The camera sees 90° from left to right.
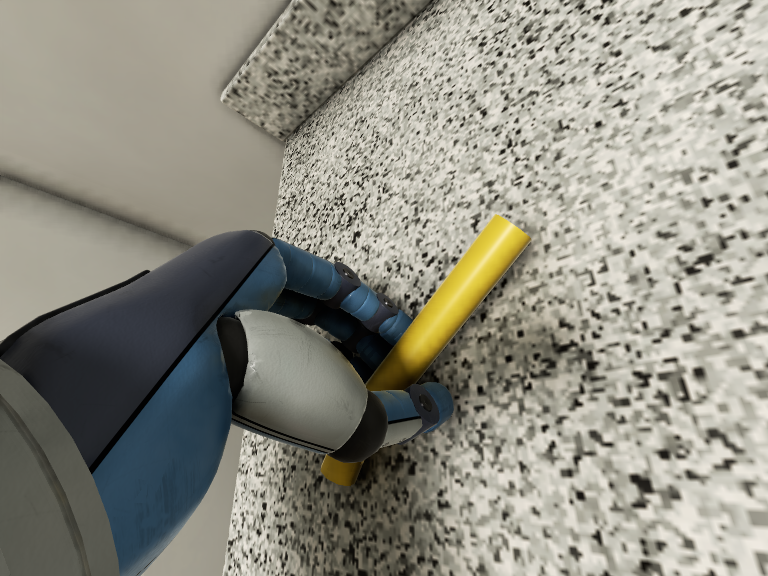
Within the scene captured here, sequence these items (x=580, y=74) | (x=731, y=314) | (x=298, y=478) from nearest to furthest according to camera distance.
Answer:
(x=731, y=314), (x=580, y=74), (x=298, y=478)

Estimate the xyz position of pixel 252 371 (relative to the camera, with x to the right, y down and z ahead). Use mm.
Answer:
(-26, 16, 76)

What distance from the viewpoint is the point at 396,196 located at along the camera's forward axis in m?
0.207

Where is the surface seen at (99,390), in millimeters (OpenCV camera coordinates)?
(-40, 14, 54)

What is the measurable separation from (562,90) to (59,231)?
1.653 ft

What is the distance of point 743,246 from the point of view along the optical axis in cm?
9.9

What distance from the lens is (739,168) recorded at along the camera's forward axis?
0.105m

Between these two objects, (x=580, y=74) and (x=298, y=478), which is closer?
(x=580, y=74)

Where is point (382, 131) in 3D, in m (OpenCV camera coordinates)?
(-0.001, -0.096, 0.237)

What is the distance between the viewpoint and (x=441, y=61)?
216mm

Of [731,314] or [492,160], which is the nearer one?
[731,314]

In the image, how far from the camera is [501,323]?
14.0 cm

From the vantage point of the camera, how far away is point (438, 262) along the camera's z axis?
0.560ft

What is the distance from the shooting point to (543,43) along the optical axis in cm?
16.8

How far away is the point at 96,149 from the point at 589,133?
424 mm

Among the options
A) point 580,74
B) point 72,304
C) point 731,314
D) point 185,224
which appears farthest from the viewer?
point 185,224

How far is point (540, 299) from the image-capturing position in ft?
0.435

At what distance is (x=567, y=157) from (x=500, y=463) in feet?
0.361

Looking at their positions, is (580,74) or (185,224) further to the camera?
(185,224)

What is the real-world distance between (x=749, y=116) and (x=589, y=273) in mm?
58

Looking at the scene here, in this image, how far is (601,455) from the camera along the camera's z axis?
0.106 metres

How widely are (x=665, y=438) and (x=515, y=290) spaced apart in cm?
6.1

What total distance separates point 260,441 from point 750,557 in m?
0.209
